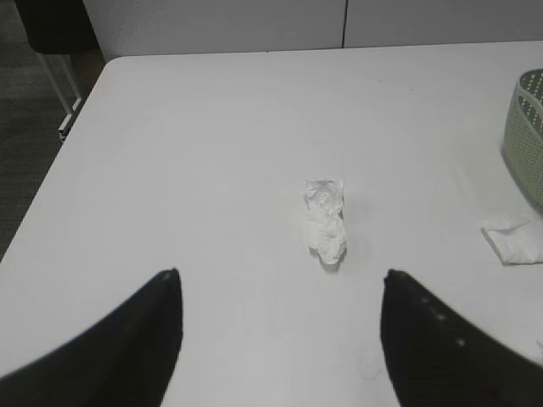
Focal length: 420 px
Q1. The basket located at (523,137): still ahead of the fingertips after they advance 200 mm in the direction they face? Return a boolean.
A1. True

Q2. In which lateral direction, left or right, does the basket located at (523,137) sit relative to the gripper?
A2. Right, that's it.

